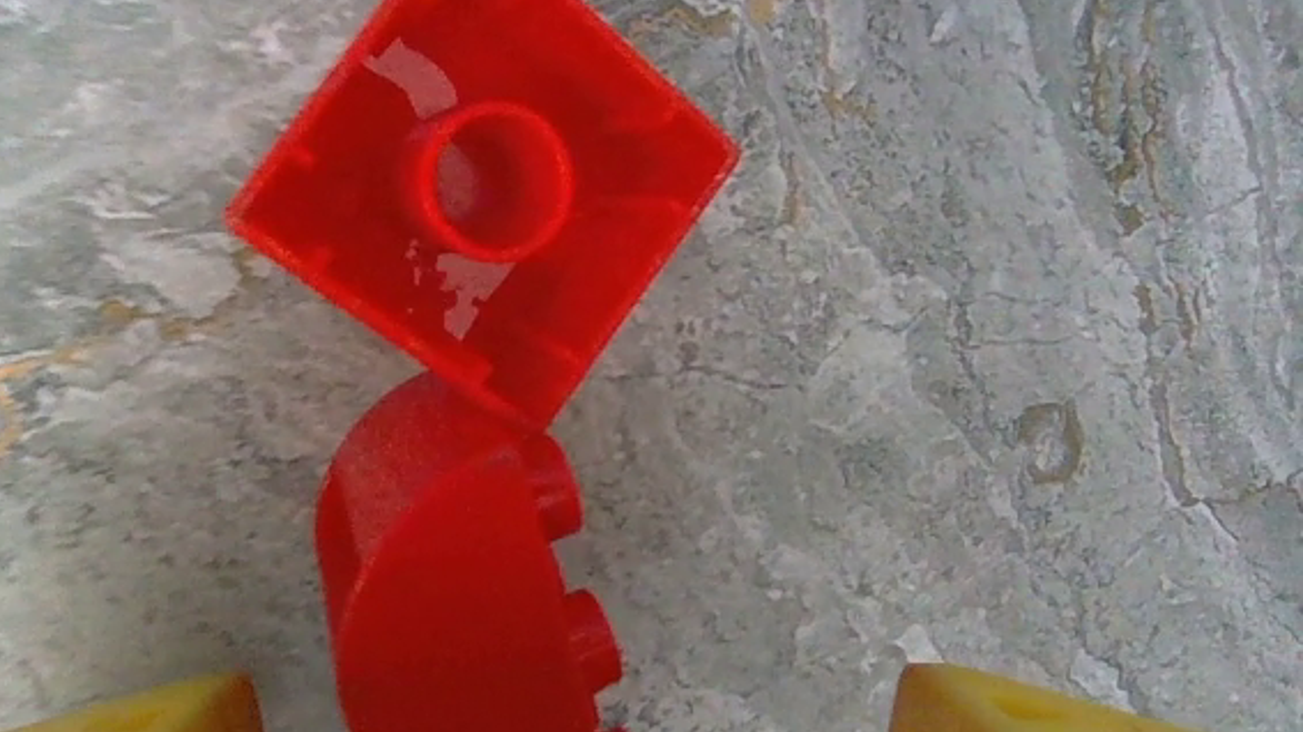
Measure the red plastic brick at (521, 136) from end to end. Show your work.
Physical span: about 3.1 cm
Edge pixels: (378, 329), (606, 23)
Apparent span = sqrt((606 - 378)^2 + (329 - 23)^2) = 382 px
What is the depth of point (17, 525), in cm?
8.9
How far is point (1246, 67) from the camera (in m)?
0.13
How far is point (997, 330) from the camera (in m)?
0.12
